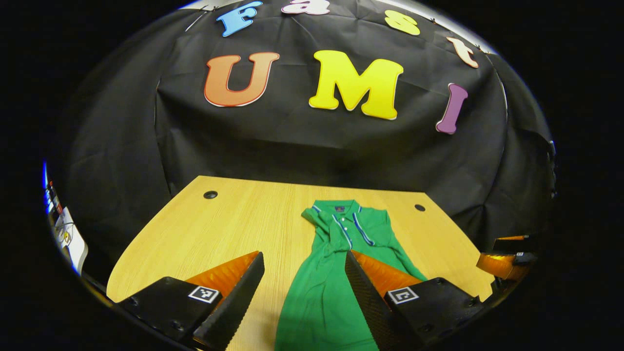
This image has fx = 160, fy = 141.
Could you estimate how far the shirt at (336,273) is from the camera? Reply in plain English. Looking through the camera, the shirt at (336,273) is about 25.5 centimeters away.
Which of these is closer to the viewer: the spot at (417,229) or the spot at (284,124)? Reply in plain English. Comparing how far the spot at (417,229) and the spot at (284,124) are from the camera, the nearer is the spot at (417,229).
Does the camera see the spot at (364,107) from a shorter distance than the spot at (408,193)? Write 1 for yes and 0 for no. 1
